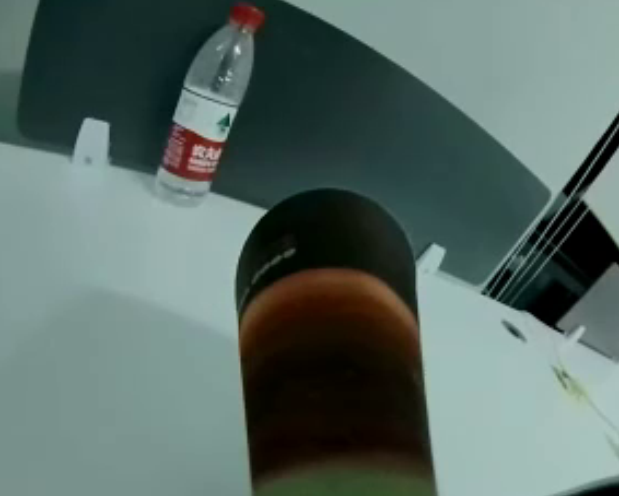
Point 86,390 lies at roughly 0.165 meters from the camera.
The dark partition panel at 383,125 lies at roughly 0.459 meters from the camera.
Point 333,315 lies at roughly 0.090 meters from the camera.
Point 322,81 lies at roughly 0.422 meters from the camera.
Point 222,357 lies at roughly 0.228 meters from the camera.
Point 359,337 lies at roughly 0.086 meters from the camera.
